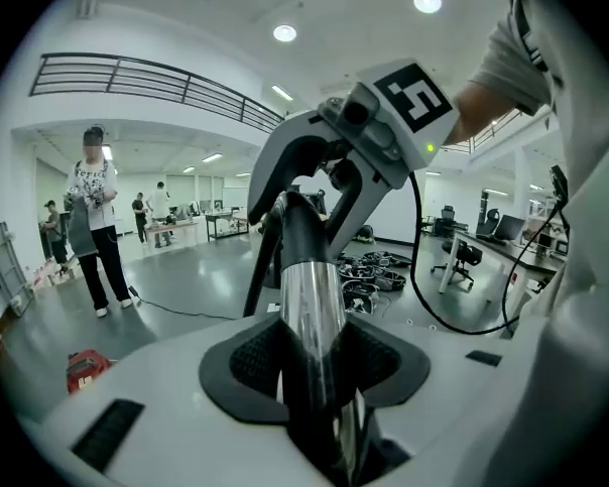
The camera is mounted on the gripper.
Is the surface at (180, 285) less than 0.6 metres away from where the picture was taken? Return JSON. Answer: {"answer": false}
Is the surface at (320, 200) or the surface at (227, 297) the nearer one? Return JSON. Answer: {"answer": "surface at (227, 297)"}
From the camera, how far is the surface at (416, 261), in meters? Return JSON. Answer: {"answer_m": 2.34}
